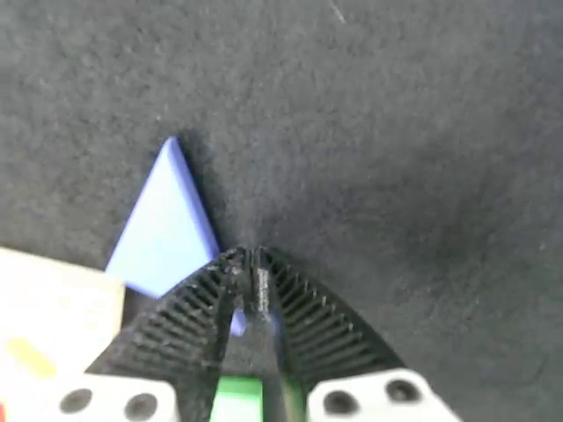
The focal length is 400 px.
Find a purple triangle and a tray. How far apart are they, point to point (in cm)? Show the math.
Purple triangle: pixel (165, 228), depth ≈ 11.7 cm
Tray: pixel (53, 299), depth ≈ 13.1 cm
Difference across the image ≈ 4.7 cm
Depth difference = 13.1 - 11.7 = 1.4 cm
Total distance = sqrt(difference across the image^2 + depth difference^2) = sqrt(4.7^2 + 1.4^2) = 4.9 cm
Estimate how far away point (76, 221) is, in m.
0.123
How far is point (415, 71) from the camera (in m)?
0.102
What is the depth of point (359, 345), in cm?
8.8
